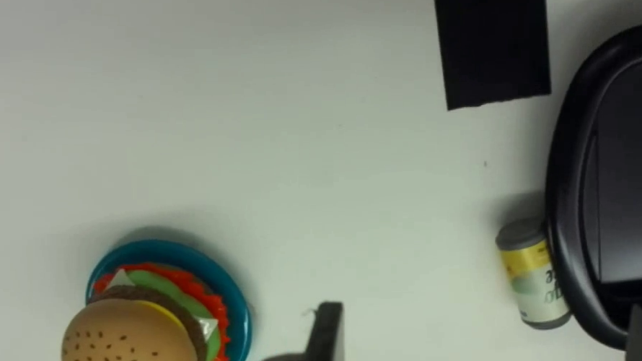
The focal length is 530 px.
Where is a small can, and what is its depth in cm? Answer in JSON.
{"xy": [521, 235], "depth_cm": 26.1}
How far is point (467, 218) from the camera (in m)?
0.282
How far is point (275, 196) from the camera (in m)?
0.283
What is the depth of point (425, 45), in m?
0.252
